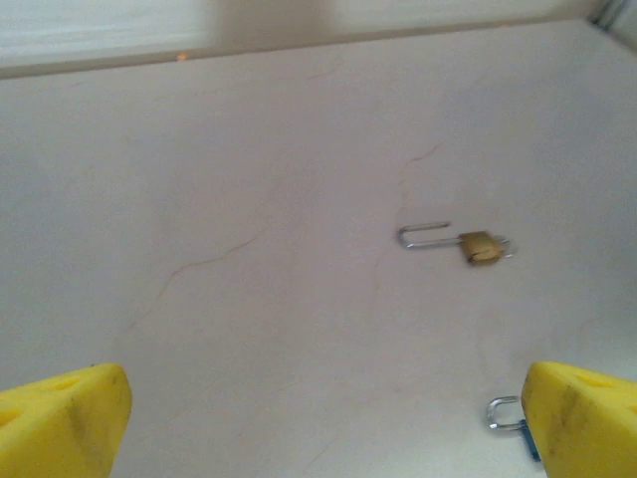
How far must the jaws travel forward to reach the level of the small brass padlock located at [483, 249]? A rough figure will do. 0.22 m
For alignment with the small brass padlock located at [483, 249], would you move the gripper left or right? Right
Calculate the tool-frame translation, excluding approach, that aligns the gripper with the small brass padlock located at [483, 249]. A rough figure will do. 0.13 m to the right, then 0.08 m down
